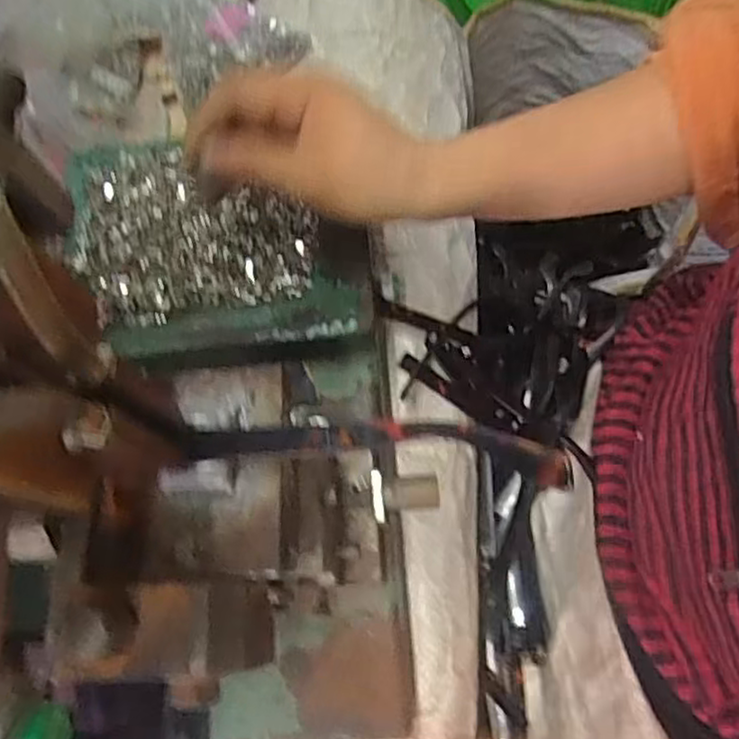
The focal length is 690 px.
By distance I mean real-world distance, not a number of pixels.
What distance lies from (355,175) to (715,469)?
0.778 feet

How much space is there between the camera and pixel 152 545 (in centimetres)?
25.9

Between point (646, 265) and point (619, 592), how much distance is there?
522 mm

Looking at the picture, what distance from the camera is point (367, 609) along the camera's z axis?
392mm

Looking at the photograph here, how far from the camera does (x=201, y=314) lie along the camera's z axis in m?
0.45

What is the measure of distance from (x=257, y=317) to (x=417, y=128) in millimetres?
401

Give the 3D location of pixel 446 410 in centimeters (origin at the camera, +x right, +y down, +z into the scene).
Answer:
(5.5, 2.9, 49.0)

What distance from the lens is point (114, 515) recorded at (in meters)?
0.26

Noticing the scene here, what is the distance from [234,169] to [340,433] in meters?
0.21

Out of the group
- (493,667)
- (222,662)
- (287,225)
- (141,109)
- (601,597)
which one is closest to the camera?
(222,662)

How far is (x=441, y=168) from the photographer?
0.39m

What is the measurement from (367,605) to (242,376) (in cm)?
18.4

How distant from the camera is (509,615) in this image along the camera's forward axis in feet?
1.71

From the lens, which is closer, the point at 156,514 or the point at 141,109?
the point at 156,514

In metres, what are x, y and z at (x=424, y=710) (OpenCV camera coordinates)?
(0.033, 0.207, 0.418)

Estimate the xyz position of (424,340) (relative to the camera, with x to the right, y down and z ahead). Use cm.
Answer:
(4.0, -2.1, 49.6)

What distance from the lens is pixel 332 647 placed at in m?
0.39

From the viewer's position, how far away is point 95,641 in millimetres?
220

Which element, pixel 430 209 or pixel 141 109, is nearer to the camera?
pixel 430 209

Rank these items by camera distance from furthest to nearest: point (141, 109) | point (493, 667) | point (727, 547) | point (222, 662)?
point (141, 109)
point (493, 667)
point (727, 547)
point (222, 662)

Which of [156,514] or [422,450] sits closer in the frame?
[156,514]

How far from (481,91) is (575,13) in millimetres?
122

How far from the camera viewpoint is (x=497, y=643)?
1.742 feet
